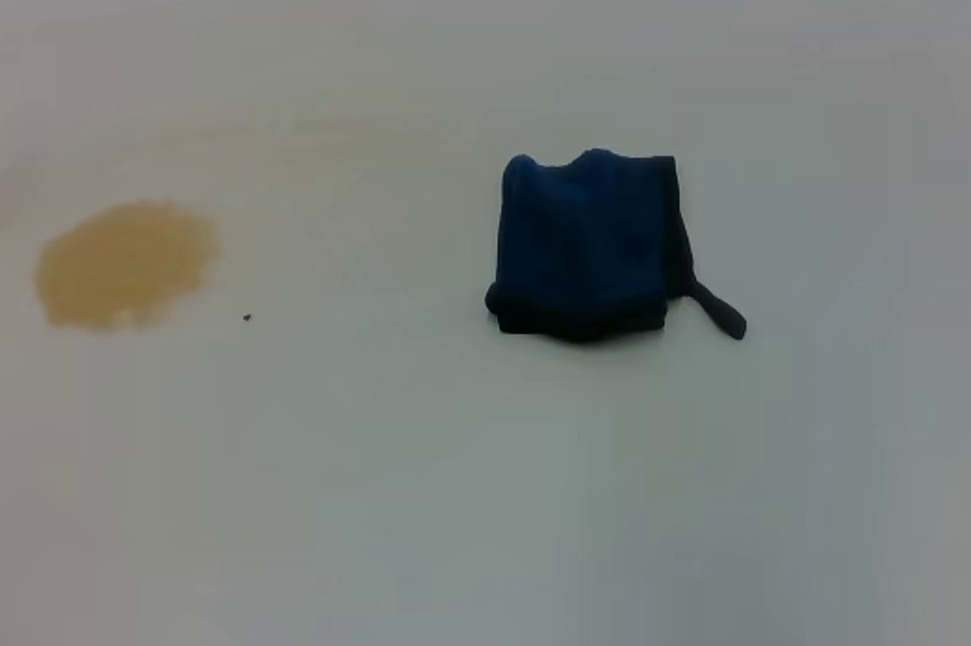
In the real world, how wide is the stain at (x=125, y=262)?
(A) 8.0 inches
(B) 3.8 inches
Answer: B
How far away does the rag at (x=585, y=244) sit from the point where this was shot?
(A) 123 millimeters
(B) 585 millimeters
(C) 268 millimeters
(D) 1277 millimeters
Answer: B
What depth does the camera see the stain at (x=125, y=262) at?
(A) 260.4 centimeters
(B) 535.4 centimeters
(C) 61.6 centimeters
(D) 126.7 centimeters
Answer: C
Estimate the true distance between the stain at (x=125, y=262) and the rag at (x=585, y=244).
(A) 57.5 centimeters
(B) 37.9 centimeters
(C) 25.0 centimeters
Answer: C
